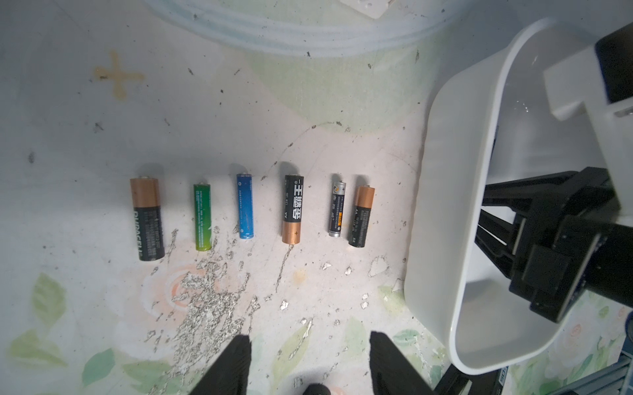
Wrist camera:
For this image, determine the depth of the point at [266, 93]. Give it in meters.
I'd say 0.155 meters.
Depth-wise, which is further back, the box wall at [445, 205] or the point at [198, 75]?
The box wall at [445, 205], by depth.
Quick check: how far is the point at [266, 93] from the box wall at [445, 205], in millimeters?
Best guess: 151 millimeters.
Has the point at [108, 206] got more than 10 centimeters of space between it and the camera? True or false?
true
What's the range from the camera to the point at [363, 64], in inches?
Around 6.8 inches.
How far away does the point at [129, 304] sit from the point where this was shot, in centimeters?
Roughly 15.3 centimeters.
